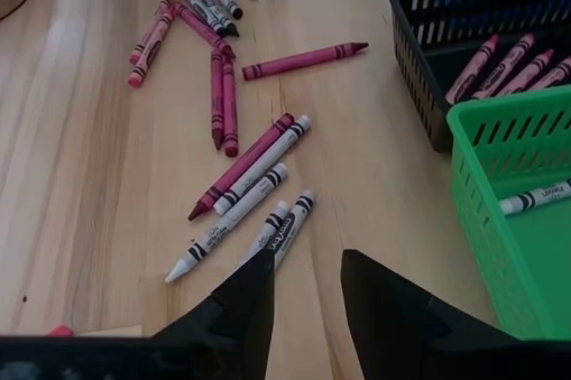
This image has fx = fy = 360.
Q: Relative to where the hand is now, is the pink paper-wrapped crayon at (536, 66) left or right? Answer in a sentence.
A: Horizontally, the pink paper-wrapped crayon at (536, 66) is offset from the gripper to the right.
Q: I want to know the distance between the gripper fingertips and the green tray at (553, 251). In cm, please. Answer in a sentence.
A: Distance from the claw tips to the green tray at (553, 251) is estimated at 14.2 cm.
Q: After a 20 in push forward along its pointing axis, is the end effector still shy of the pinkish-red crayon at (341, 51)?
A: Nope.
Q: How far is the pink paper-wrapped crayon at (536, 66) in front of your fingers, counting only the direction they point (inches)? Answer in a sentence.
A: The axial distance from the jaws to the pink paper-wrapped crayon at (536, 66) is 5.6 in.
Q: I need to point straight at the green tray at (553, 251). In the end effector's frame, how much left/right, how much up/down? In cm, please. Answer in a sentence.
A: The in-plane displacement from the gripper axis to the green tray at (553, 251) amounts to 12.5 cm to the right and 2.7 cm down.
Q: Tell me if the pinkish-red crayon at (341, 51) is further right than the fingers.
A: Yep.
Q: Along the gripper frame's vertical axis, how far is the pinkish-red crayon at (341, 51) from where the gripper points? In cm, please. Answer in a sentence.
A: The up/down offset of the pinkish-red crayon at (341, 51) from the tool axis, in gripper coordinates, is 7.0 cm up.
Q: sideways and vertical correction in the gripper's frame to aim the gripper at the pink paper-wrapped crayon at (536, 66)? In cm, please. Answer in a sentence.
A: Aligning the claw with the pink paper-wrapped crayon at (536, 66) in gripper coordinates takes 14.9 cm to the right and 6.0 cm up.
